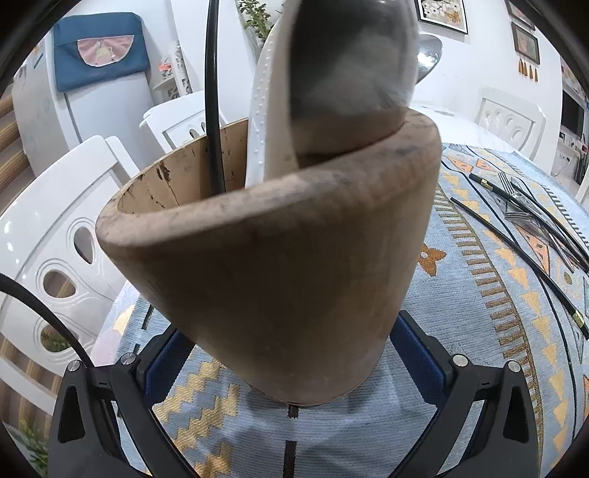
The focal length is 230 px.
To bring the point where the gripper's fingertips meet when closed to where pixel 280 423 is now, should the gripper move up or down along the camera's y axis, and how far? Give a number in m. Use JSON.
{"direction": "down", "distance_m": 0.060}

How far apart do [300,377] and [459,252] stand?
0.167 metres

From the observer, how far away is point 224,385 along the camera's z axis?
113 millimetres

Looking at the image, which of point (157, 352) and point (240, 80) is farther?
point (240, 80)

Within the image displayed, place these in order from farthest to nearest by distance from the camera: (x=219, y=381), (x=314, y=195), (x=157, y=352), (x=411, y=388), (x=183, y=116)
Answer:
(x=183, y=116), (x=219, y=381), (x=411, y=388), (x=157, y=352), (x=314, y=195)

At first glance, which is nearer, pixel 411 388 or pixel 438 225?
pixel 411 388

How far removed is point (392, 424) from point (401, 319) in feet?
0.195

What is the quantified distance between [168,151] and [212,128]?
1.260 ft

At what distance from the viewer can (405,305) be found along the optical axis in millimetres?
133

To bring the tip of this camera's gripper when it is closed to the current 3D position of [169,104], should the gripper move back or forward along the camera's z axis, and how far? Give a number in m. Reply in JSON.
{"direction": "forward", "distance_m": 0.249}

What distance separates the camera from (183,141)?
42.5cm

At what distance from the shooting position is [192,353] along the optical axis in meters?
0.130

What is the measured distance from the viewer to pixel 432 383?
60 millimetres

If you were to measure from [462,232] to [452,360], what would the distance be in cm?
15.5

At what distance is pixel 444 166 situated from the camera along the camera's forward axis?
0.274 m

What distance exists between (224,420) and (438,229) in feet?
0.728

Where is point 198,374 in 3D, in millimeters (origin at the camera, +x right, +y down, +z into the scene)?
(-59, 82, 118)

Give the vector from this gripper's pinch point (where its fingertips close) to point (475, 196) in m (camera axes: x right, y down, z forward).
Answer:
(0.220, -0.094, 0.070)

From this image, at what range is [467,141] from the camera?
1.211 ft

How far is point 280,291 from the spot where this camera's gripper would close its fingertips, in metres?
0.095

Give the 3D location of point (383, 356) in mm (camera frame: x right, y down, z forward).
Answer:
(53, 64, 112)

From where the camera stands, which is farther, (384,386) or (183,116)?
(183,116)

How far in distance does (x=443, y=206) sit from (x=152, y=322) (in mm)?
294

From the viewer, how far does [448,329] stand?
0.368ft

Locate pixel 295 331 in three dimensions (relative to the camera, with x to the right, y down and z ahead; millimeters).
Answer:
(1, 19, 49)

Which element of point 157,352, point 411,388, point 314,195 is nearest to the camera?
point 314,195

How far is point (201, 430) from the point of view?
0.297 ft
